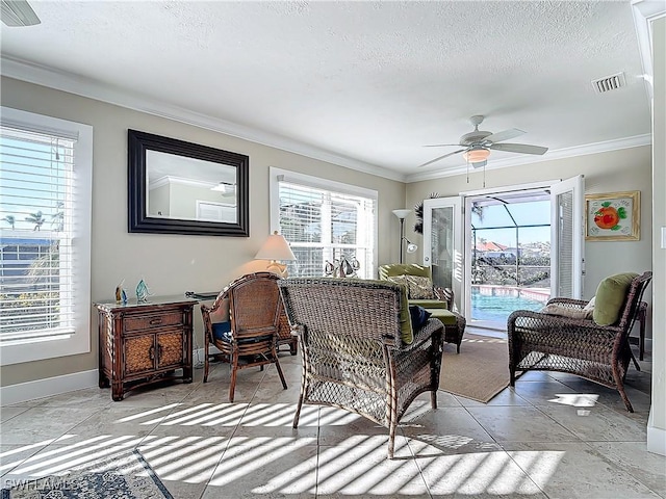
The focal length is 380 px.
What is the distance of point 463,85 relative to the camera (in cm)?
311

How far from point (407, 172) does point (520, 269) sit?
163 inches

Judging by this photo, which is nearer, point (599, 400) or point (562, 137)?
point (599, 400)

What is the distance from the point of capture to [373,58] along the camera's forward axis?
106 inches

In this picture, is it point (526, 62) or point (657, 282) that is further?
point (526, 62)

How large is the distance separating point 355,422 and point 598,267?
3.96 m

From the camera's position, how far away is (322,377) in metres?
2.36

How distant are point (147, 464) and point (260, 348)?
3.98 ft

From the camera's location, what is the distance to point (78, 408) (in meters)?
2.70

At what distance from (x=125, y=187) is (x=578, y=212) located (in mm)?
4756

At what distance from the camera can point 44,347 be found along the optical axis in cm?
288

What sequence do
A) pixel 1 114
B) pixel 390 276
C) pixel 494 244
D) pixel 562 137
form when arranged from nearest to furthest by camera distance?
pixel 1 114, pixel 562 137, pixel 390 276, pixel 494 244

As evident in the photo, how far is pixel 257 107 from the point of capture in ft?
11.9

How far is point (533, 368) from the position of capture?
3.16 metres

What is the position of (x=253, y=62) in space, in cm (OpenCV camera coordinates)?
(-58, -136, 276)

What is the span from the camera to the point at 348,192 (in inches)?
218

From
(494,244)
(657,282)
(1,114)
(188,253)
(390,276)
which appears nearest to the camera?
(657,282)

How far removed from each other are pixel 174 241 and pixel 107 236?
1.92ft

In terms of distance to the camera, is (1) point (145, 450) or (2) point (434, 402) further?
(2) point (434, 402)

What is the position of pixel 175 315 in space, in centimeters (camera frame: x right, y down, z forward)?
(-131, 55, 316)

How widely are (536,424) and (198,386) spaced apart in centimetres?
255

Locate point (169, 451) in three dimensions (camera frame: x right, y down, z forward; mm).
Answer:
(-913, 1128, 2117)

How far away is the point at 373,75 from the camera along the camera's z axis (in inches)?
116
